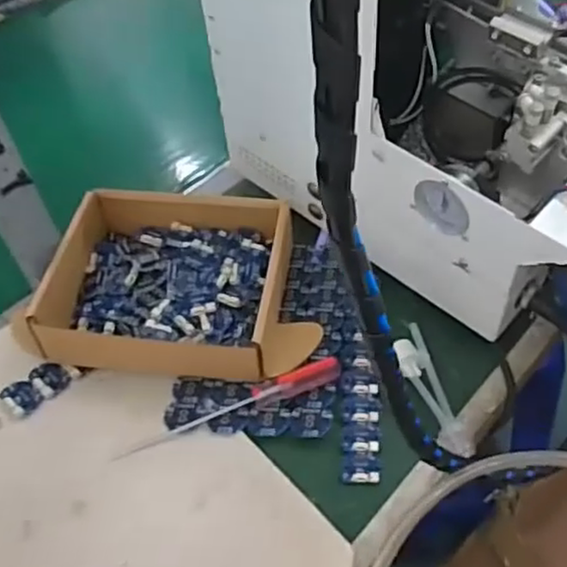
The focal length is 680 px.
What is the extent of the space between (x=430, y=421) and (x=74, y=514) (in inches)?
9.64

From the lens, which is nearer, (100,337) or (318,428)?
(318,428)

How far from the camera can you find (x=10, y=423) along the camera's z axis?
51.0 cm

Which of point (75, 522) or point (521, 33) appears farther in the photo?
point (75, 522)

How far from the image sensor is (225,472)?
18.64 inches

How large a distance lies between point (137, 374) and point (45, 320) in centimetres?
7.6

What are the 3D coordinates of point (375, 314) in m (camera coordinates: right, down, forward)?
(0.039, 0.013, 0.279)

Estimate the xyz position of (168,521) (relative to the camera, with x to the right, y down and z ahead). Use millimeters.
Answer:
(-70, 152, 463)

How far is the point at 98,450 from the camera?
19.69 inches

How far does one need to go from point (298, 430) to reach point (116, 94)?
27.14 inches

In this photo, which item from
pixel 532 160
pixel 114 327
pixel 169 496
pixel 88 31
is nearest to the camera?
pixel 532 160

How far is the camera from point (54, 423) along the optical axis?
513mm

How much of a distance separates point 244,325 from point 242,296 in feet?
0.081

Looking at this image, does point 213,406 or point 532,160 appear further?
point 213,406

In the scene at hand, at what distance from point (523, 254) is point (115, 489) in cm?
31.3

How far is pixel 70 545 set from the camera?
46.7cm

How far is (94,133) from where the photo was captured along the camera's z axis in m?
1.000

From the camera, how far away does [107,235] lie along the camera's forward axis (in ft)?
1.930

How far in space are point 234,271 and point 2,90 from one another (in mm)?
523

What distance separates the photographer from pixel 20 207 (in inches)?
19.74

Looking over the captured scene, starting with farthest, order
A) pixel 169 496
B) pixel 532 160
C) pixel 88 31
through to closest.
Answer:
pixel 88 31
pixel 169 496
pixel 532 160

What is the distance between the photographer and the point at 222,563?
44.4 cm

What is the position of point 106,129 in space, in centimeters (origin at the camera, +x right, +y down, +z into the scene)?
(-24.8, -22.3, 101.1)
